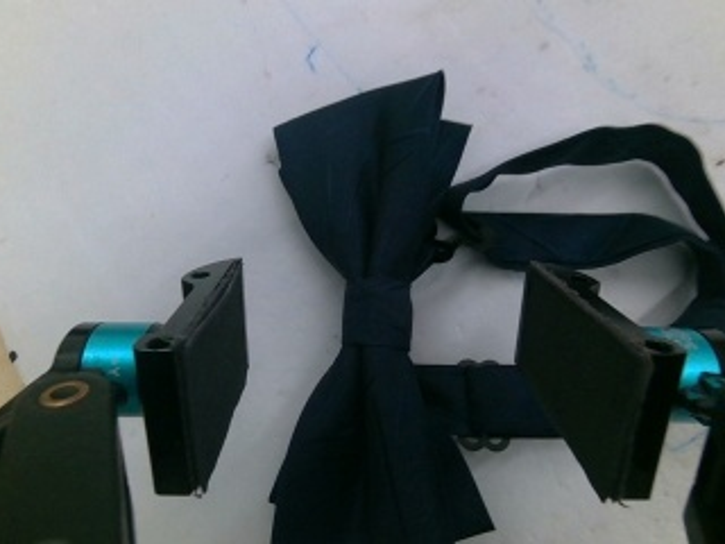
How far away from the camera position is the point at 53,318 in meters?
0.14

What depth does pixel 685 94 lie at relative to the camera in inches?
5.47

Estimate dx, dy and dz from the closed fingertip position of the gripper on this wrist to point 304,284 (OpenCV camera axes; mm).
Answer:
(-20, -4, 27)

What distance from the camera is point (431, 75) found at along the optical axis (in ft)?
0.38

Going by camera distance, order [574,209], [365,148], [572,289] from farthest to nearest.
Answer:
[574,209]
[365,148]
[572,289]

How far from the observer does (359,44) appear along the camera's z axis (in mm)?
149

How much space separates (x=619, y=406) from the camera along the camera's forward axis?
7.0 centimetres

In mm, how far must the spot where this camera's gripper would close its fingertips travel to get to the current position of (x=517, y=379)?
37

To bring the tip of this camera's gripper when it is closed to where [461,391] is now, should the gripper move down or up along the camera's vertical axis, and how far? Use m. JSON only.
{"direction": "down", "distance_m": 0.022}

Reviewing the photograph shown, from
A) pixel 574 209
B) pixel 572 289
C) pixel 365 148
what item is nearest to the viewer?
pixel 572 289

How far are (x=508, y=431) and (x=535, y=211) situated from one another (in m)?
0.06

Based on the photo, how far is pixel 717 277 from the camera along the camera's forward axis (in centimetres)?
11.3

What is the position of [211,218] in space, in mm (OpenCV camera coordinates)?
(-45, -16, 145)

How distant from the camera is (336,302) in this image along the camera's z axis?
14.0cm

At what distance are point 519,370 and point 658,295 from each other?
5.5 centimetres

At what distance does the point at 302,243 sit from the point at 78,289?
7.1 centimetres

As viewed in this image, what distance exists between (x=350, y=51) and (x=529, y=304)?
0.10 metres

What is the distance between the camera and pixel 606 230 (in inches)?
5.18

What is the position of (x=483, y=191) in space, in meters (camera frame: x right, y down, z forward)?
(0.034, -0.023, 0.140)

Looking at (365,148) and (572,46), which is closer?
(365,148)

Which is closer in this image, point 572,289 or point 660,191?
point 572,289

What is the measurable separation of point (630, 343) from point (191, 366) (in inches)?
2.44

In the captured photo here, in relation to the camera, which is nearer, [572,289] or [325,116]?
[572,289]

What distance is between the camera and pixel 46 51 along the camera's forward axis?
0.16 meters

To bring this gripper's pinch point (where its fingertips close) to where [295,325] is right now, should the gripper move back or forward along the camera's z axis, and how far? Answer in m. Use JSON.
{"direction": "forward", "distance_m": 0.025}

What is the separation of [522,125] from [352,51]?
0.06m

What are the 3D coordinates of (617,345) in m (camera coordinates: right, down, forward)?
(0.036, 0.010, 0.071)
